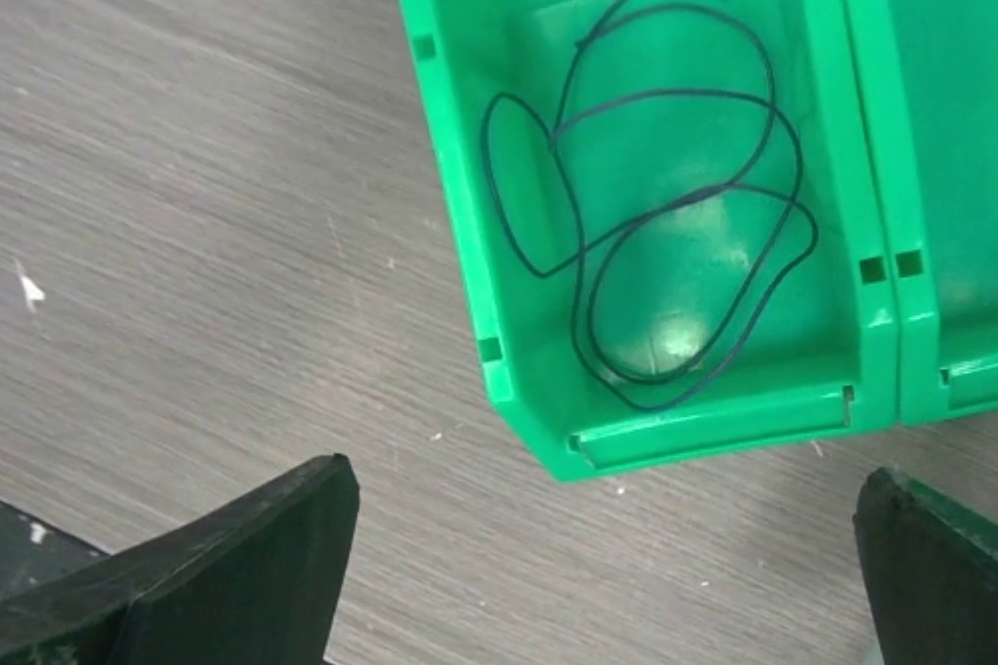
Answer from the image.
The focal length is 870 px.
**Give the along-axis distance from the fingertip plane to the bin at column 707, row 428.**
Approximately 94 millimetres

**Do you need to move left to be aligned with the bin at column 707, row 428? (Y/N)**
N

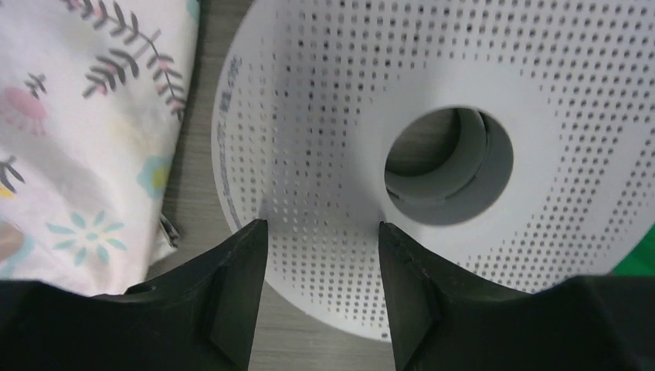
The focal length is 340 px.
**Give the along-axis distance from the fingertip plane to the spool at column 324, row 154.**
Approximately 15 millimetres

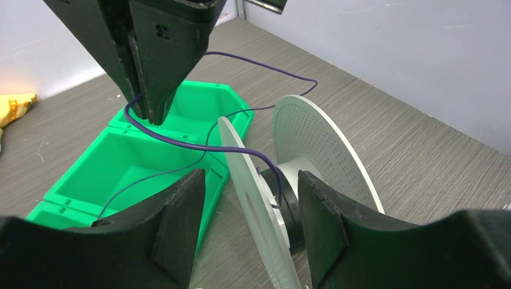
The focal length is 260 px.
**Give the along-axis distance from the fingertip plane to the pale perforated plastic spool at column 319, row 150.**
Approximately 47 millimetres

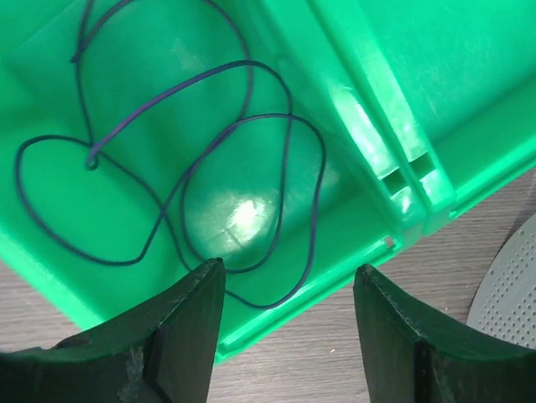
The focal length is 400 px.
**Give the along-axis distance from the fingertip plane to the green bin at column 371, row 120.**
Approximately 18 millimetres

